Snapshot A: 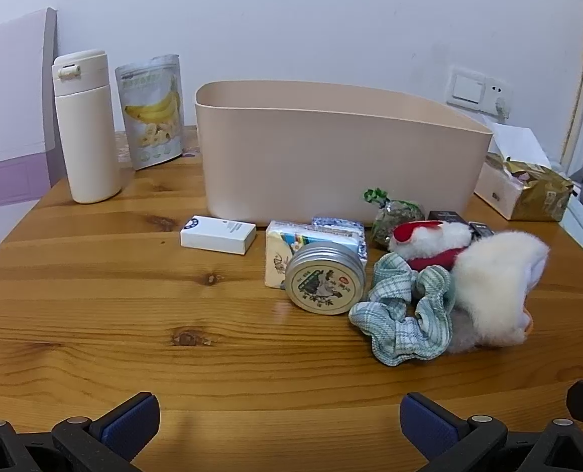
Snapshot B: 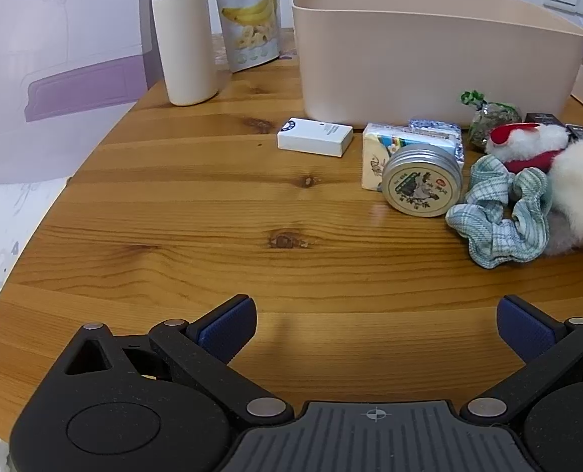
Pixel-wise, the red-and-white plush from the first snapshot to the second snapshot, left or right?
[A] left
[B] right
B
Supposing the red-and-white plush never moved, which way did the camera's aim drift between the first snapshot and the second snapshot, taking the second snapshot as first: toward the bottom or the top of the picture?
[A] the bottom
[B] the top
B
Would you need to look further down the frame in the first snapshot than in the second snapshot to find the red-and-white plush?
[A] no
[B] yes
B
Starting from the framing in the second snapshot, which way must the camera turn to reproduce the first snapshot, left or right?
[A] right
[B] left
A
